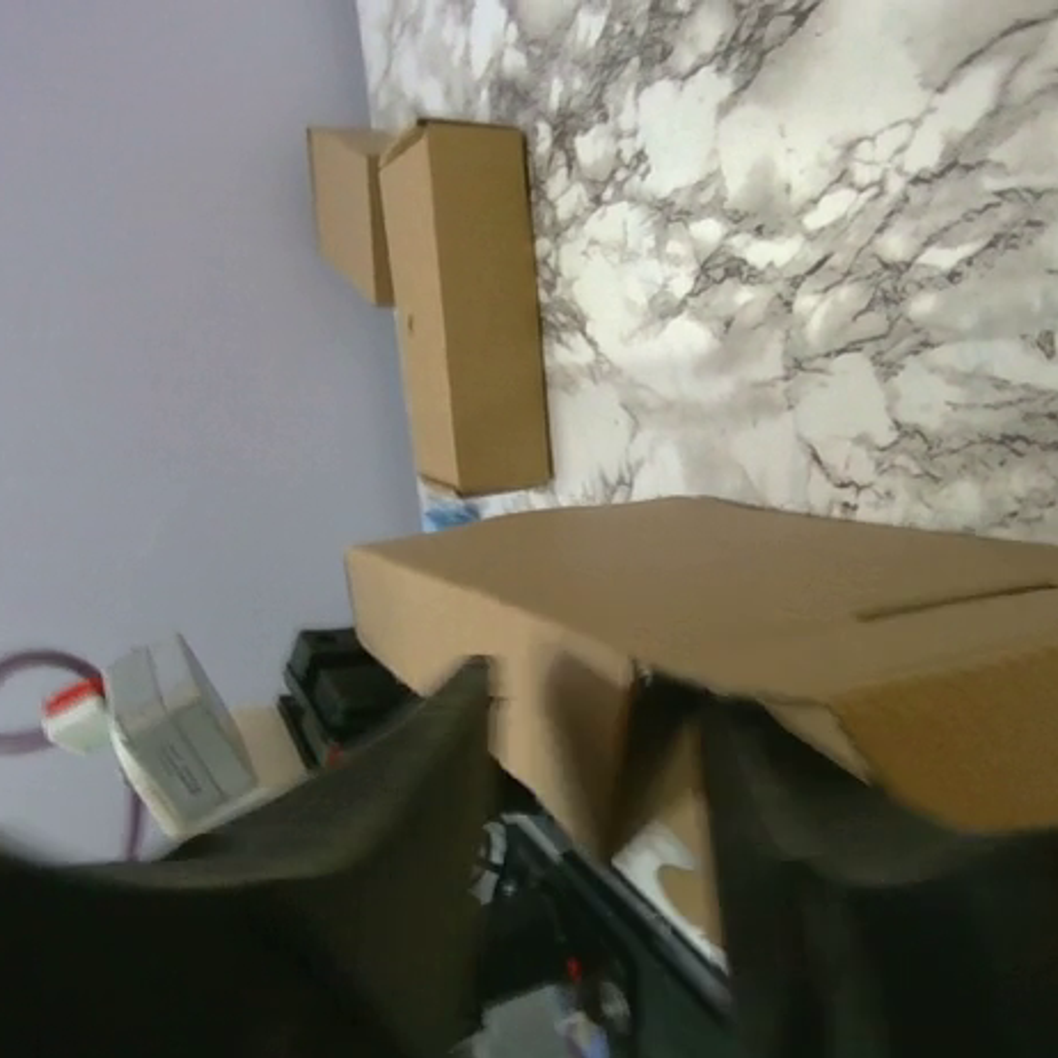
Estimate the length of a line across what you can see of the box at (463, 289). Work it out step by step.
Actual size ≈ 17.9 cm
Endpoints: (448, 122), (482, 491)
Apparent size = √((482 - 448)² + (491 - 122)²) = 371 px
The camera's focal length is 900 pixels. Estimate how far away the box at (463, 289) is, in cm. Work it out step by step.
Distance = focal length × actual size / apparent size = 900 × 17.9 / 371 = 43.4 cm
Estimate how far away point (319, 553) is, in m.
0.766
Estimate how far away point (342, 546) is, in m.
0.773
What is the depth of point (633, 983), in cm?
50.4
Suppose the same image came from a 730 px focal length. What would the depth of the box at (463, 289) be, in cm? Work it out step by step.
Distance = focal length × actual size / apparent size = 730 × 17.9 / 371 = 35.2 cm
